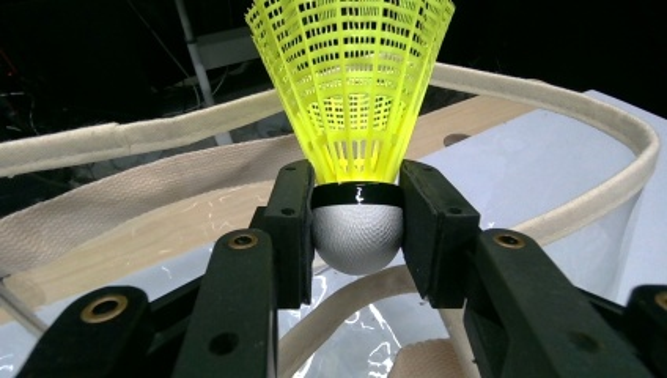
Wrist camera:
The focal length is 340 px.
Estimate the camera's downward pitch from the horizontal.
44 degrees
